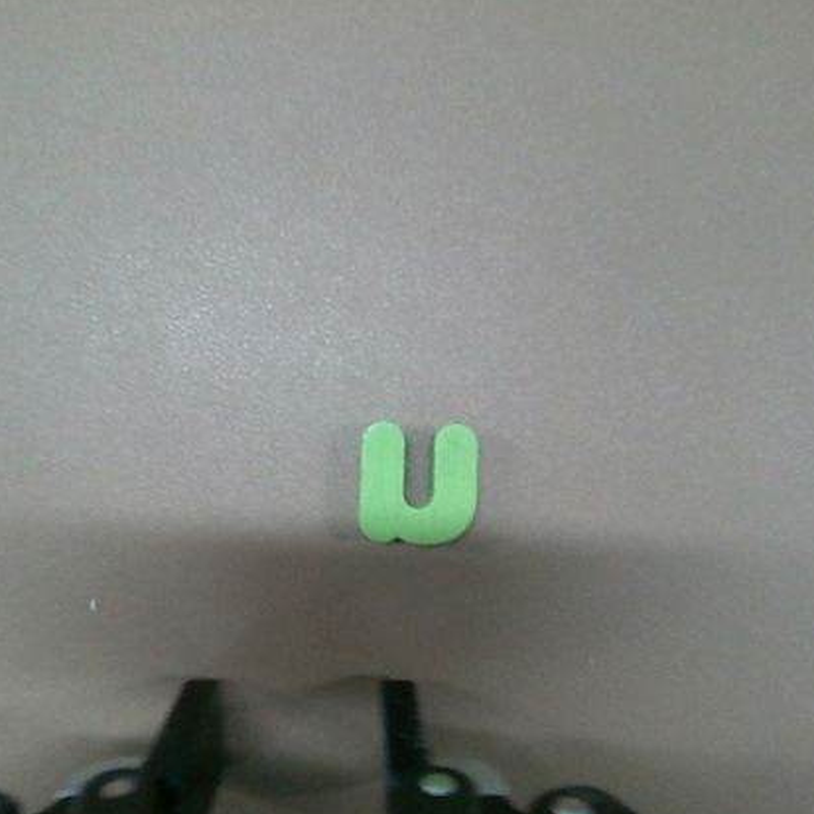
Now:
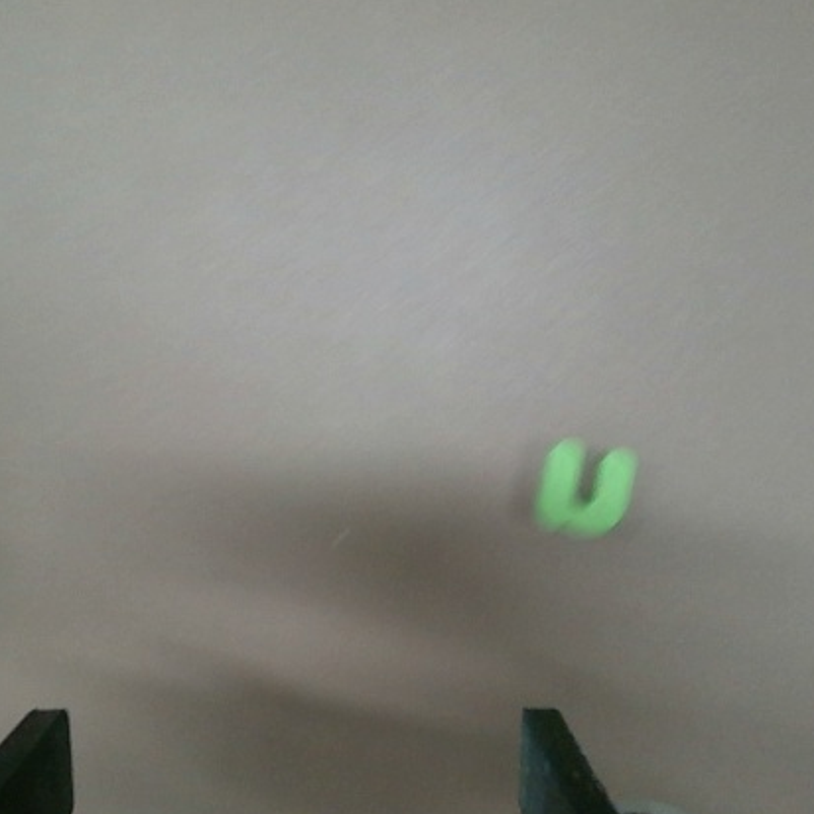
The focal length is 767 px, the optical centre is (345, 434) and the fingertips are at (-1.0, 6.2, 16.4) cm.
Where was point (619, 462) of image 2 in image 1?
[455, 442]
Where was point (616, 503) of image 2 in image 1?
[461, 497]
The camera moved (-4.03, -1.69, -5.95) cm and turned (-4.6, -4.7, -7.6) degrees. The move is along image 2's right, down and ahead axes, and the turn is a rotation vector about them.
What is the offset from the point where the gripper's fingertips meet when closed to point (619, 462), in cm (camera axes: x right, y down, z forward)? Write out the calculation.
Same point in image 1: (455, 442)
Lens distortion: small
Corrected for the turn = (455, 442) rotated by (4.6, 4.7, 7.6) degrees = (522, 399)
Disparity in x = 522 - 619 = -97 px
Pixels from centre = 522 - 345 = 177 px
Depth = (focal length * move right - pixels from centre * move ahead) / disparity = (767 * (-4.03) - 177 * (-5.95)) / (-97) = (-3091.01 - (-1053.15)) / (-97) = -2037.86 / (-97) = 21.0 cm
Right of the camera = (x - centre x) * depth / focal length = (619 - 345) * 21.0 / 767 = 7.5 cm
Down from the camera = (y - centre y) * depth / focal length = (462 - 434) * 21.0 / 767 = 0.8 cm
From the fingertips = (right, down, depth) - fingertips = (7.5, 0.8, 21.0) - (-1.0, 6.2, 16.4) = (8.5, -5.4, 4.6) cm
Between the fingers? no
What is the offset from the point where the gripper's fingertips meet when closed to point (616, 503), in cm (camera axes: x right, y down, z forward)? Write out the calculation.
Same point in image 1: (461, 497)
Lens distortion: small
Corrected for the turn = (461, 497) rotated by (4.6, 4.7, 7.6) degrees = (520, 455)
Disparity in x = 520 - 616 = -96 px
Pixels from centre = 520 - 345 = 175 px
Depth = (focal length * move right - pixels from centre * move ahead) / disparity = (767 * (-4.03) - 175 * (-5.95)) / (-96) = (-3091.01 - (-1041.25)) / (-96) = -2049.76 / (-96) = 21.4 cm
Right of the camera = (x - centre x) * depth / focal length = (616 - 345) * 21.4 / 767 = 7.6 cm
Down from the camera = (y - centre y) * depth / focal length = (503 - 434) * 21.4 / 767 = 1.9 cm
From the fingertips = (right, down, depth) - fingertips = (7.6, 1.9, 21.4) - (-1.0, 6.2, 16.4) = (8.6, -4.3, 5.0) cm
Between the fingers? no
